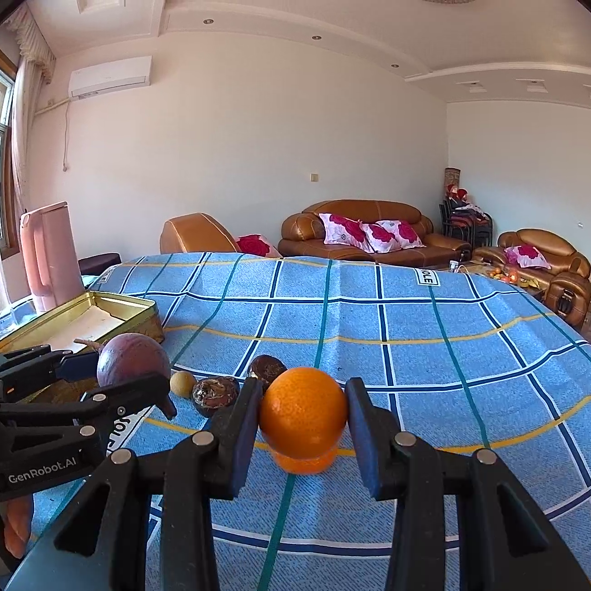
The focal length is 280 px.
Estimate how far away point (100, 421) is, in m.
0.093
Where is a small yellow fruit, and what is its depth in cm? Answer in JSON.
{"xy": [182, 382], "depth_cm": 23.4}
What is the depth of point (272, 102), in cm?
222.4
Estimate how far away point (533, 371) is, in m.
0.211
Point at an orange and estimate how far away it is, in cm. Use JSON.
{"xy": [303, 409], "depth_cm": 9.9}
